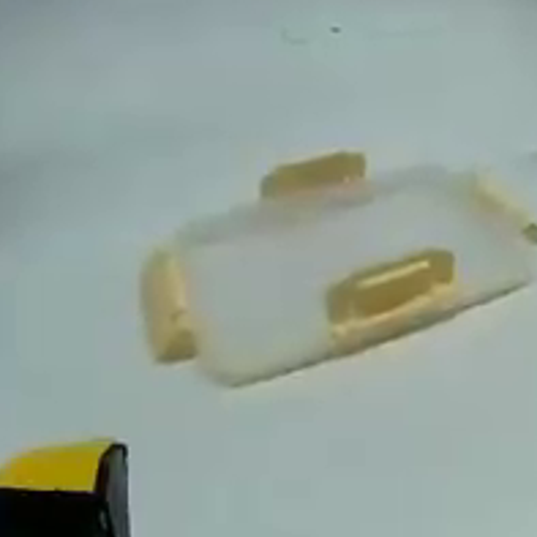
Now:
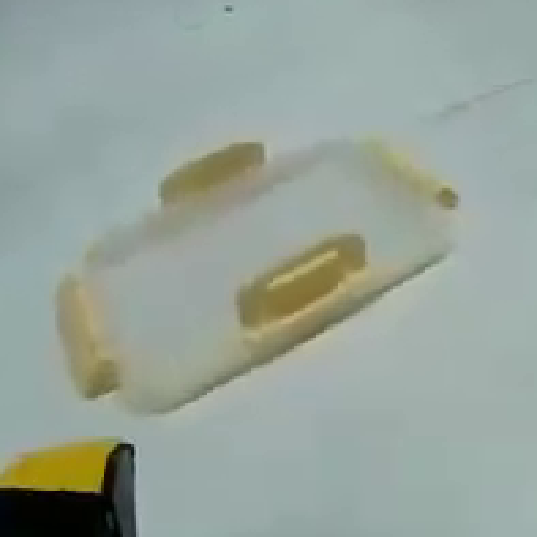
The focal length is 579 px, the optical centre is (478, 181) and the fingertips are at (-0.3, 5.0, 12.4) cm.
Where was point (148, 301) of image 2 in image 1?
[237, 282]
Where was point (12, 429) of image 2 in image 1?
[76, 379]
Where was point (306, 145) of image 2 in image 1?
[405, 166]
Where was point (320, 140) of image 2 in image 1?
[419, 163]
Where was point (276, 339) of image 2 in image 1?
[361, 335]
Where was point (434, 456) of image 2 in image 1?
[494, 467]
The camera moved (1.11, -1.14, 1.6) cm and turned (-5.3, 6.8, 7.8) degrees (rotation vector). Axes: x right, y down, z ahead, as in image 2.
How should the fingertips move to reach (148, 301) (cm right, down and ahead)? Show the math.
In image 1: (237, 282)
Lens distortion: too large to triangulate
Depth by eye ≈ 23.0 cm
Right of the camera ≈ -15.1 cm
Down from the camera ≈ 5.5 cm
From the fingertips = (right, down, depth) - fingertips = (-15.1, 5.5, 23.0) - (-0.3, 5.0, 12.4) = (-14.8, 0.5, 10.6) cm
Between the fingers? no
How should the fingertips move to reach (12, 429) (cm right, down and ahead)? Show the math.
In image 1: (76, 379)
Lens distortion: too large to triangulate
Depth by eye ≈ 16.3 cm
Right of the camera ≈ -19.3 cm
Down from the camera ≈ 10.2 cm
From the fingertips = (right, down, depth) - fingertips = (-19.3, 10.2, 16.3) - (-0.3, 5.0, 12.4) = (-19.0, 5.2, 3.9) cm
Between the fingers? no
